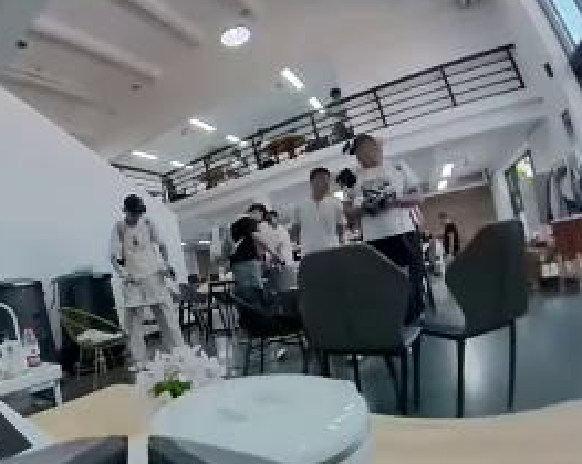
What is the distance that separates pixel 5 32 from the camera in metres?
1.291

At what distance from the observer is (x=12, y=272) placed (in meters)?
2.328

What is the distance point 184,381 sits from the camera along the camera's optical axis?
594mm

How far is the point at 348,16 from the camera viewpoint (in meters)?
6.072

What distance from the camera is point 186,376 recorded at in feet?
1.990

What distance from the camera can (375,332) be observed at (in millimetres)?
1322

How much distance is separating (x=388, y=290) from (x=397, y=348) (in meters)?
0.217

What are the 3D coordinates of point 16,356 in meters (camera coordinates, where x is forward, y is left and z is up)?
(1.117, 1.231, -0.593)

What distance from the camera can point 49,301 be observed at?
2737 millimetres

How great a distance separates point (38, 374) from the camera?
1056 mm

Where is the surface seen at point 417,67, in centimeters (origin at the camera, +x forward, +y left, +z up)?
(599.5, -232.5, 278.9)

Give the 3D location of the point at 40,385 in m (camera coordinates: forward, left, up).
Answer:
(1.061, 1.028, -0.681)

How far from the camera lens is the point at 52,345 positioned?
247.5cm
